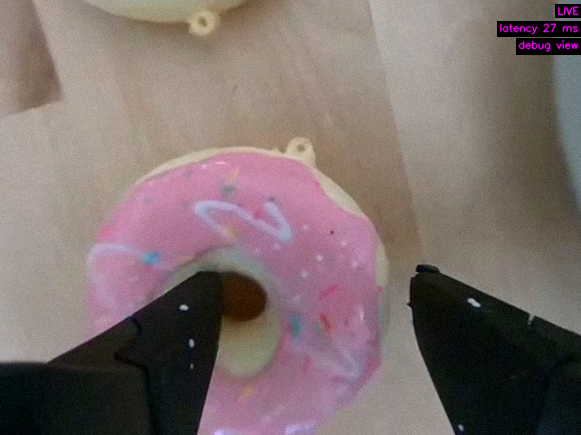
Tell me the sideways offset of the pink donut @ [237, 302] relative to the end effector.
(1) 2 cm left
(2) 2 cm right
1
